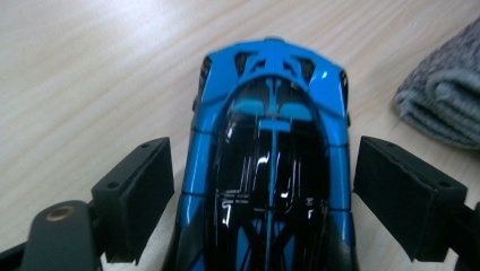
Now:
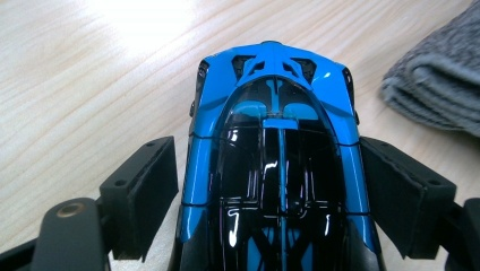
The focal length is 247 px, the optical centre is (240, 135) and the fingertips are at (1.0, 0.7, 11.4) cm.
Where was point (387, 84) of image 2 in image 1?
[403, 97]
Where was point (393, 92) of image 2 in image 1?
[409, 106]
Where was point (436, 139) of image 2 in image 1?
[454, 156]
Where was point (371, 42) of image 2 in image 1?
[381, 50]
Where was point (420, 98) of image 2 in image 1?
[440, 115]
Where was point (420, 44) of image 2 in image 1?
[441, 56]
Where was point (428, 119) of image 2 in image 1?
[446, 136]
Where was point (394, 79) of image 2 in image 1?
[411, 93]
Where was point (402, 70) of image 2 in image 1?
[419, 83]
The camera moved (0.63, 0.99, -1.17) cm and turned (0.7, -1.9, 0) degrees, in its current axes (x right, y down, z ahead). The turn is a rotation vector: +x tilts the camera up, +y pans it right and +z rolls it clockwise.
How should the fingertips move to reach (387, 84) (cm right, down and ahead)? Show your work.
Same point in image 1: (403, 97)
Lens distortion: small
Corrected for the turn = (403, 97) rotated by (-0.7, 1.9, 0) degrees = (415, 99)
Shift in x = 415 - 387 = 28 px
Pixels from centre = 415 - 240 = 175 px
Depth = (focal length * move right - pixels from centre * move ahead) / shift = (247 * 0.63 - 175 * (-1.17)) / 28 = (155.61 - (-204.75)) / 28 = 360.36 / 28 = 12.9 cm
Right of the camera = (x - centre x) * depth / focal length = (387 - 240) * 12.9 / 247 = 7.7 cm
Down from the camera = (y - centre y) * depth / focal length = (84 - 135) * 12.9 / 247 = -2.7 cm
From the fingertips = (right, down, depth) - fingertips = (7.7, -2.7, 12.9) - (1.0, 0.7, 11.4) = (6.7, -3.4, 1.5) cm
Between the fingers? no
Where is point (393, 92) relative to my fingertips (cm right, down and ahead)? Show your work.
Same point in image 1: (409, 106)
Lens distortion: small
Corrected for the turn = (409, 106) rotated by (-0.7, 1.9, 0) degrees = (421, 108)
Shift in x = 421 - 393 = 28 px
Pixels from centre = 421 - 240 = 181 px
Depth = (focal length * move right - pixels from centre * move ahead) / shift = (247 * 0.63 - 181 * (-1.17)) / 28 = (155.61 - (-211.77)) / 28 = 367.38 / 28 = 13.1 cm
Right of the camera = (x - centre x) * depth / focal length = (393 - 240) * 13.1 / 247 = 8.1 cm
Down from the camera = (y - centre y) * depth / focal length = (92 - 135) * 13.1 / 247 = -2.3 cm
From the fingertips = (right, down, depth) - fingertips = (8.1, -2.3, 13.1) - (1.0, 0.7, 11.4) = (7.1, -3.0, 1.7) cm
Between the fingers? no
